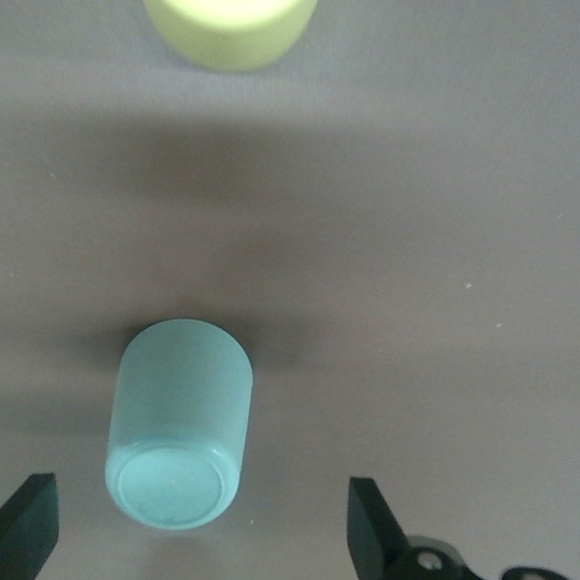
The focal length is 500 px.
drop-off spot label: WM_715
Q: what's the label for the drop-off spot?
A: WM_715
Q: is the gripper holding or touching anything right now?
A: no, the jaws are open and don't seem to be holding anything.
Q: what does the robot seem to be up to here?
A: it looks like it's lining up its open gripper to pick up a cup.
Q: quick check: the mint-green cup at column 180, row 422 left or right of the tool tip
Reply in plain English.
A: Looks like left.
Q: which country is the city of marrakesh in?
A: marrakesh is in morocco.
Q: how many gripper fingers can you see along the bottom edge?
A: two of them
